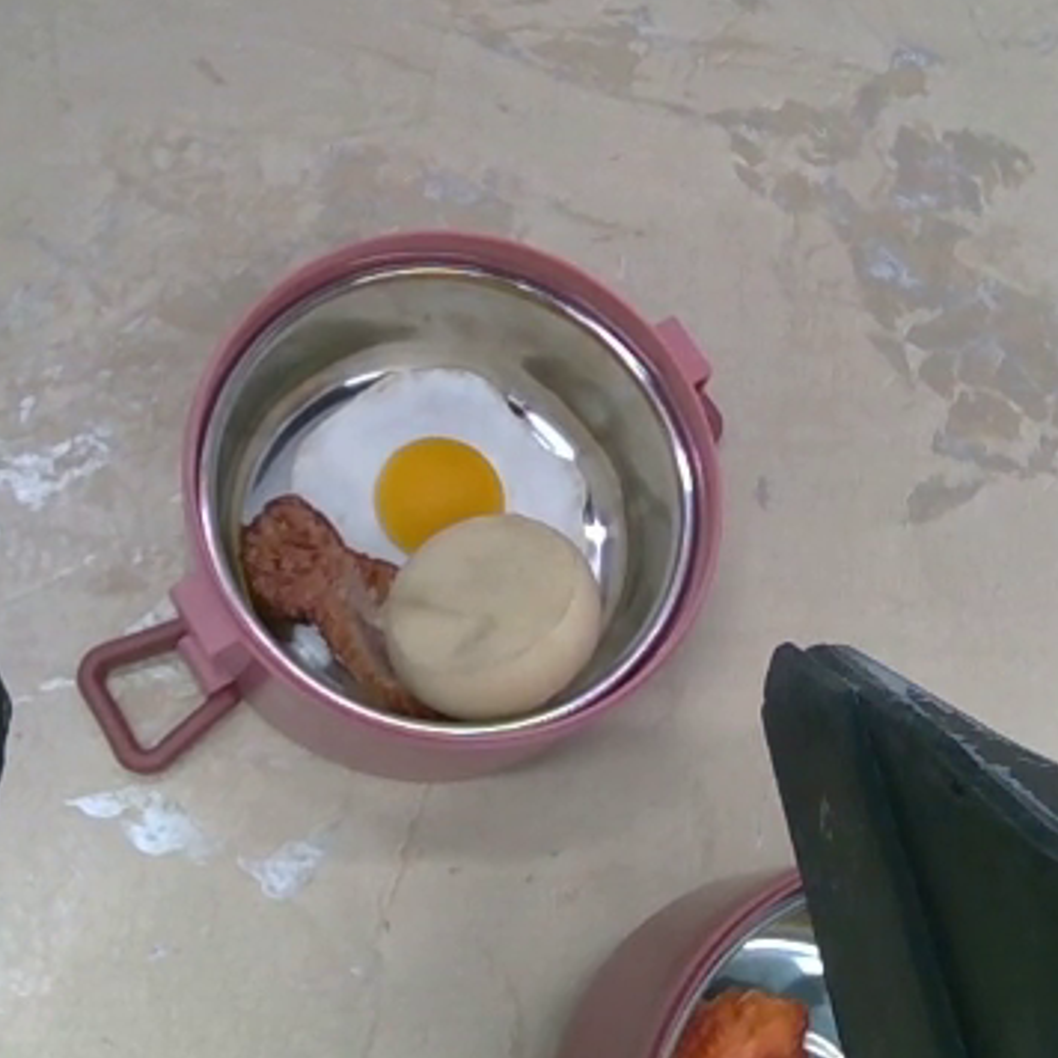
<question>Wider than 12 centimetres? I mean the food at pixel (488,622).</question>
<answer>no</answer>
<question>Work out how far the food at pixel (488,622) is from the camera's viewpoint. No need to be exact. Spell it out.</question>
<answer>thirty-three centimetres</answer>
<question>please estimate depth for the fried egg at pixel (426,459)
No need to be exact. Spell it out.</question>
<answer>thirty-nine centimetres</answer>
